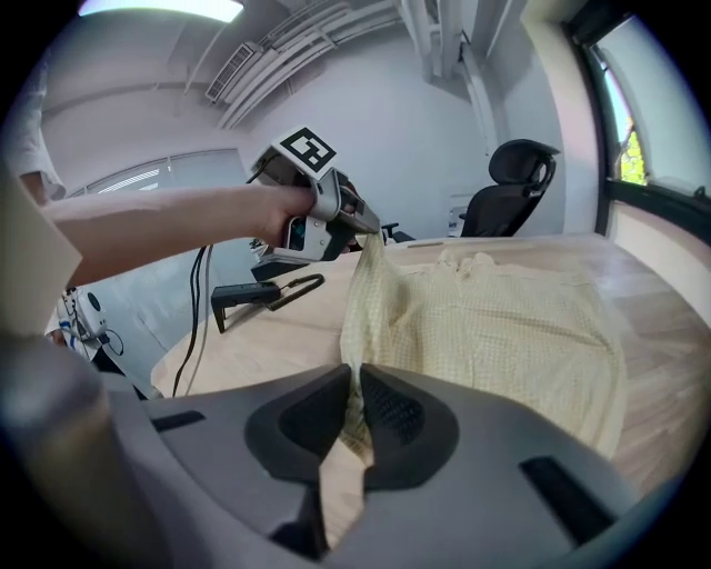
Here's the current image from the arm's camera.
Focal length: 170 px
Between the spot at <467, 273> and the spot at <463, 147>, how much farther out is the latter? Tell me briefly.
0.852 m.
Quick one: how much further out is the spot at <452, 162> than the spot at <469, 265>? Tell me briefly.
Around 0.942 m, I think.
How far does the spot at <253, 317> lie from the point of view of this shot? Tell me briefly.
0.410 m or so.
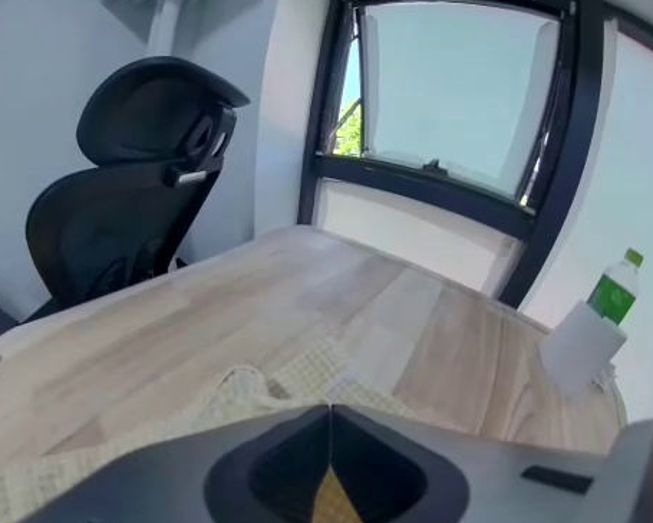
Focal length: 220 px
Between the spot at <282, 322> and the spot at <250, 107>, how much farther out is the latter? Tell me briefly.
0.453 m.
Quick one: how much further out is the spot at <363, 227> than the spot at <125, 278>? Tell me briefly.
Around 0.503 m, I think.
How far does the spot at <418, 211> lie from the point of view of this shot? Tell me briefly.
0.764 m or so.
